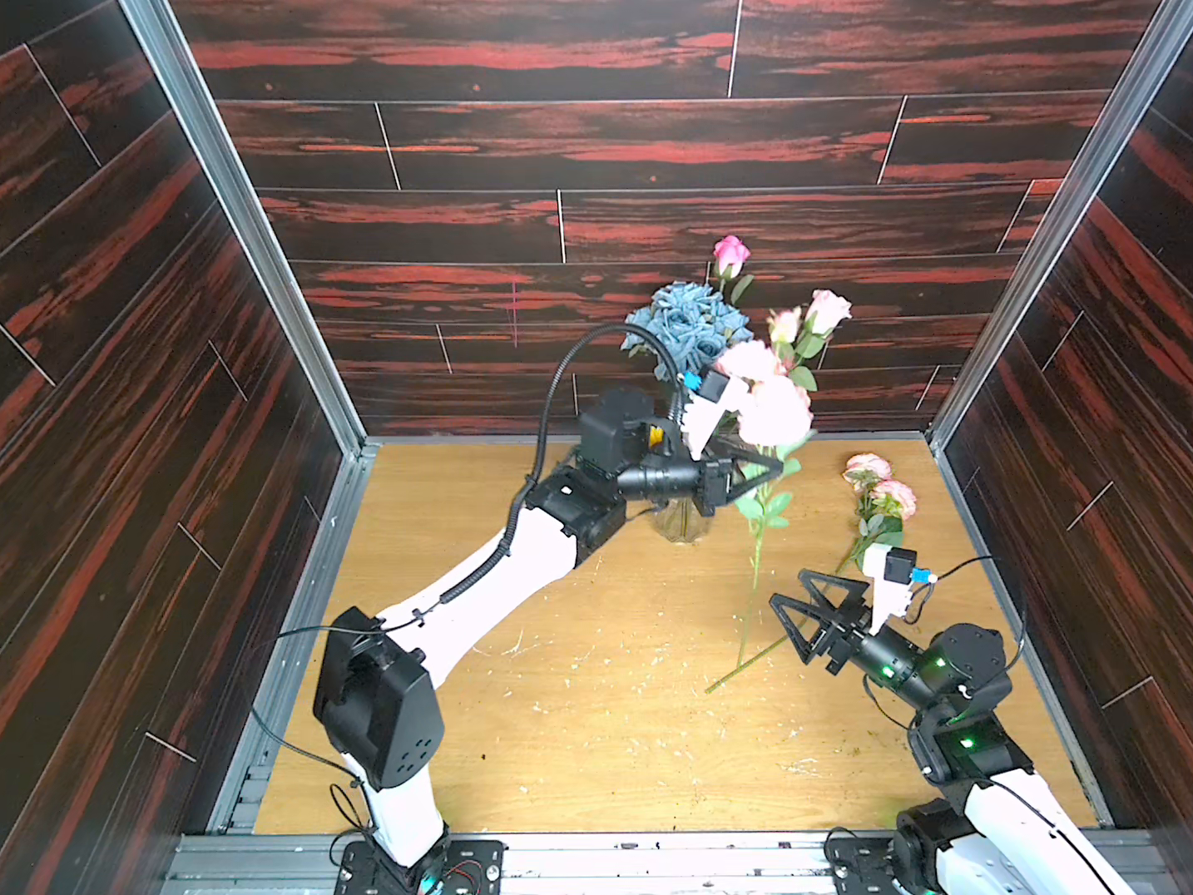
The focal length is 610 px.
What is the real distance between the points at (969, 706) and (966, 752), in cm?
5.6
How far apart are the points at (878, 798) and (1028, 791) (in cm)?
30.5
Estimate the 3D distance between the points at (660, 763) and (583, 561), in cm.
39.5
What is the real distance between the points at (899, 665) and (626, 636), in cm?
42.7
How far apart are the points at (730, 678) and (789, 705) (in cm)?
9.2
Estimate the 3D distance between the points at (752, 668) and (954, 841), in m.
0.337
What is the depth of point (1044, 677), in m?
0.964
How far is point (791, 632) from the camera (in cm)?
66.9
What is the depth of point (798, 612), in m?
0.661
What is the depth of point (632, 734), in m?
0.864
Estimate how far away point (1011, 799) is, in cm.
53.5
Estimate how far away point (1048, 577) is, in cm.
94.8
